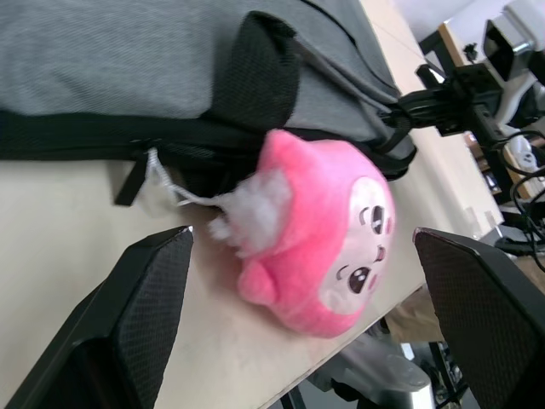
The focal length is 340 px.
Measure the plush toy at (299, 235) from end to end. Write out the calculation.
Physical size ≈ 9.1 cm
Endpoints: (256, 303), (355, 149)
Apparent size = √((355 − 256)² + (303 − 149)²) = 183 px
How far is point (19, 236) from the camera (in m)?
0.108
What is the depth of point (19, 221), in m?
0.110
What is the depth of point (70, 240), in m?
0.118
